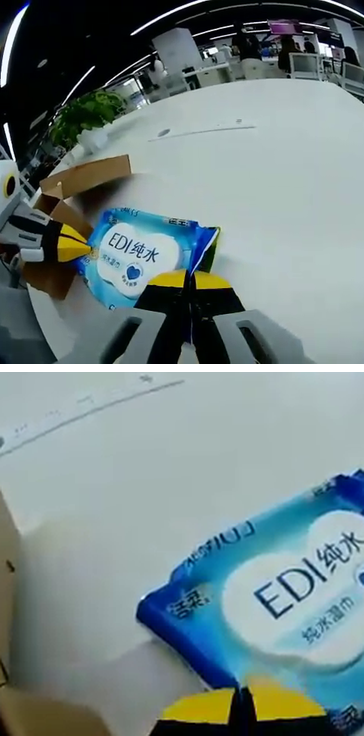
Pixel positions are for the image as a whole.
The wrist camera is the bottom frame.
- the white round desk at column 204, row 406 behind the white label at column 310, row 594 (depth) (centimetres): 16.4
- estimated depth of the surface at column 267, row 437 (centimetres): 26.8
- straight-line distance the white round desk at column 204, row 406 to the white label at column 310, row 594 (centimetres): 24.5
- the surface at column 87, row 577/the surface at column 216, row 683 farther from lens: surface at column 87, row 577
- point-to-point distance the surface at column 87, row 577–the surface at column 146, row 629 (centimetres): 5.4
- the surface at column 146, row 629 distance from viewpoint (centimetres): 17.5
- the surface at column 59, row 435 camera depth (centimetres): 29.6
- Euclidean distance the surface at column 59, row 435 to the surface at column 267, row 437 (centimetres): 21.4
